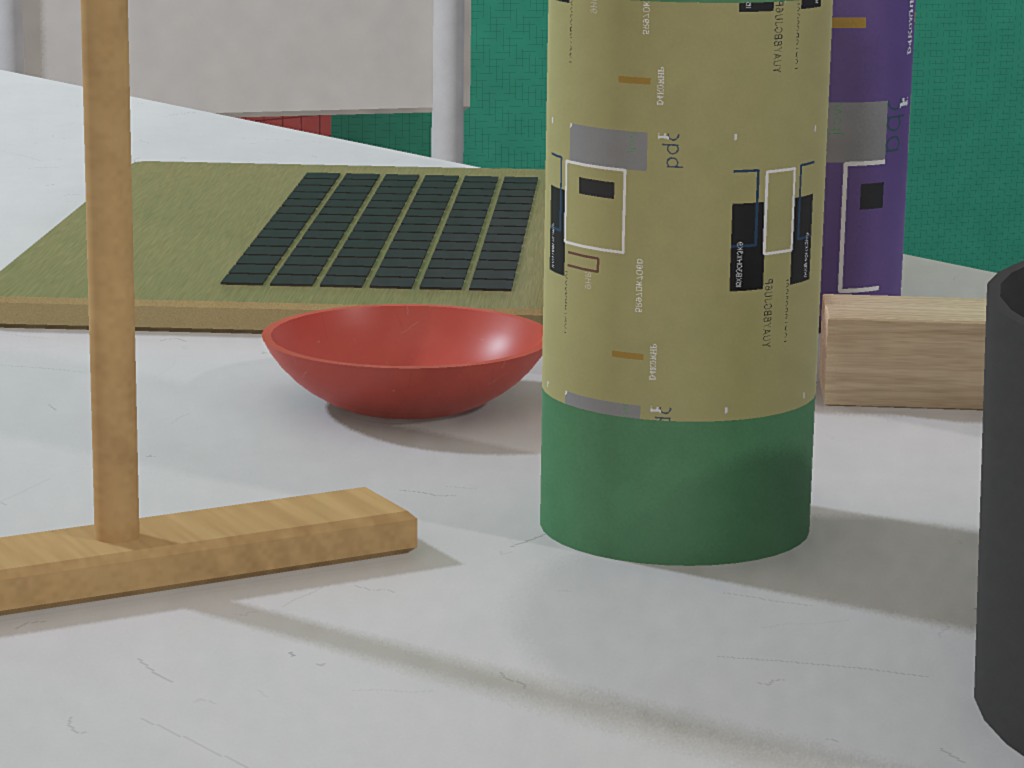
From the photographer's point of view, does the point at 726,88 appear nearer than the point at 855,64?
Yes

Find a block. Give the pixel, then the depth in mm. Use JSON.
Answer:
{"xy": [902, 351], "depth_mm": 855}

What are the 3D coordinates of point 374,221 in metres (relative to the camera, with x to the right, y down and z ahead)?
(-0.059, -0.070, 1.112)

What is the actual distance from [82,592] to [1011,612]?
0.235m

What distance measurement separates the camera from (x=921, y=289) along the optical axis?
105.1 cm

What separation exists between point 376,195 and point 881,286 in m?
0.294

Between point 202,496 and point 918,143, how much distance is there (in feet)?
12.127

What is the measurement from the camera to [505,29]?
4.086 m

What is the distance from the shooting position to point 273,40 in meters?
2.203

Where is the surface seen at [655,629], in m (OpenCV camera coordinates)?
(0.036, 0.061, 0.640)

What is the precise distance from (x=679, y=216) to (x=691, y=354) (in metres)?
0.037

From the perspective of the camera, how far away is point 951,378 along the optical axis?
856mm

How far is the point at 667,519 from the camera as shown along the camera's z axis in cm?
68.8

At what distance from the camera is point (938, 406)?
0.859 meters

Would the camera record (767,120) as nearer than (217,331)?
Yes

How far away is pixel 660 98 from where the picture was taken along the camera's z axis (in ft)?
2.170

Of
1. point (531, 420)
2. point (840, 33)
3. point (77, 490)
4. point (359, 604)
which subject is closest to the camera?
point (359, 604)

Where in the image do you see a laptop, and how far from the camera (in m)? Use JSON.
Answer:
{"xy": [297, 245], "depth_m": 1.056}

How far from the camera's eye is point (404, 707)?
1.922 ft
